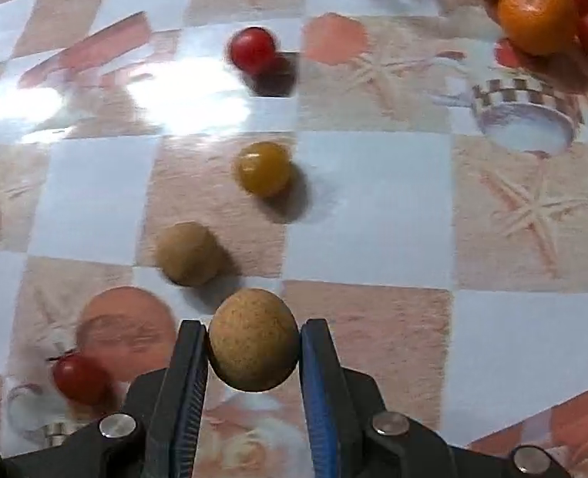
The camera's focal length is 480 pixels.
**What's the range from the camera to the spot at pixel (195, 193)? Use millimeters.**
201 mm

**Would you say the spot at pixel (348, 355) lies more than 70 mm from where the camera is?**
yes

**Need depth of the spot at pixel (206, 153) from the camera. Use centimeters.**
20.5 cm

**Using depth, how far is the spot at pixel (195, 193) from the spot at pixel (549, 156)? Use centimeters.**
15.2 cm

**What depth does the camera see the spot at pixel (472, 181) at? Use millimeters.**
178 mm

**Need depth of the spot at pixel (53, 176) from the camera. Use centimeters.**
22.1 cm

